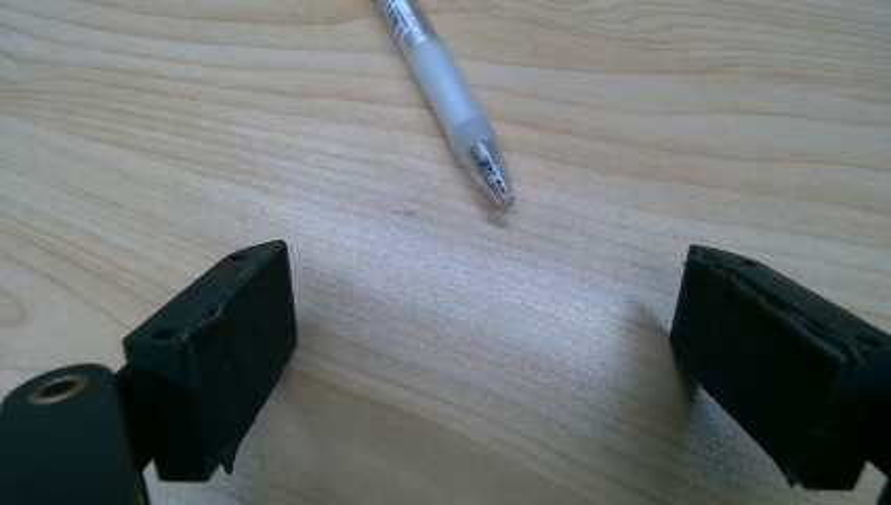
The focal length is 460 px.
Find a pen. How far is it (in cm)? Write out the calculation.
Pixel: (469, 131)
Edge pixels: (433, 108), (467, 91)
Apparent size = √((467 − 433)² + (108 − 91)²) = 38 px
Actual size ≈ 1.0 cm
Depth = focal length × actual size / apparent size = 460 × 1.0 / 38 = 12.1 cm
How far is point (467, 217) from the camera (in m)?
0.114
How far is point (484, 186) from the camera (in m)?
0.113
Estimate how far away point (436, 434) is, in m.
0.092
